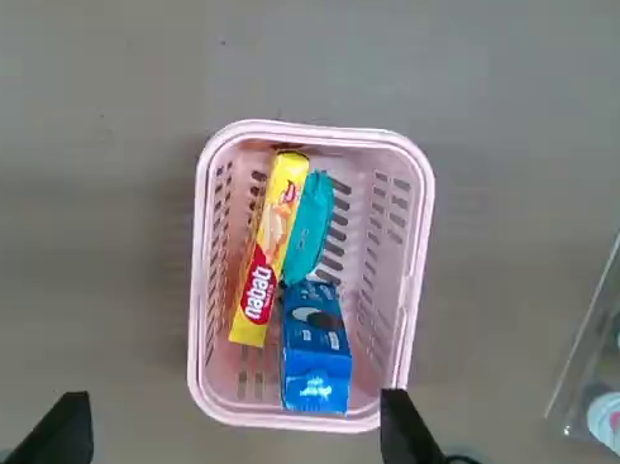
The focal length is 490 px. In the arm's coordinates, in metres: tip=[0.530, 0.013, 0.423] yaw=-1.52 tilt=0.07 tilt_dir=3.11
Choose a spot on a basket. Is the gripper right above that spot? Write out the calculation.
Basket: pixel (305, 133)
Going straight down, the gripper lands at: (261, 217)
Offset right in the picture ≈ 0.038 m
Offset up in the picture ≈ 0.080 m
Picture right, in the arm's axes = (cos(yaw), sin(yaw)) = (cos(-1.52), sin(-1.52)) = (0.051, -0.999)
Picture up, in the arm's axes = (-sin(yaw), cos(yaw)) = (0.999, 0.051)
Move = offset right × picture right + offset up × picture up = 0.038 × (0.051, -0.999) + 0.080 × (0.999, 0.051) = (0.082, -0.034) m
Target = tip + move = (0.530, 0.013) + (0.082, -0.034) = (0.612, -0.021) m
Length of the move = √(0.082² + (-0.034)²) = 0.089 m
Lined up (within 0.02 m)? 0.089 ≥ 0.02, so no
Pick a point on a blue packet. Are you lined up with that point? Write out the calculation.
Blue packet: pixel (313, 359)
Going straight down, the gripper lands at: (261, 217)
Offset right in the picture ≈ 0.044 m
Offset up in the picture ≈ -0.107 m
Picture right, in the arm's axes = (cos(yaw), sin(yaw)) = (cos(-1.52), sin(-1.52)) = (0.051, -0.999)
Picture up, in the arm's axes = (-sin(yaw), cos(yaw)) = (0.999, 0.051)
Move = offset right × picture right + offset up × picture up = 0.044 × (0.051, -0.999) + (-0.107) × (0.999, 0.051) = (-0.105, -0.049) m
Target = tip + move = (0.530, 0.013) + (-0.105, -0.049) = (0.425, -0.036) m
Length of the move = √((-0.105)² + (-0.049)²) = 0.116 m
Lined up (within 0.02 m)? 0.116 ≥ 0.02, so no
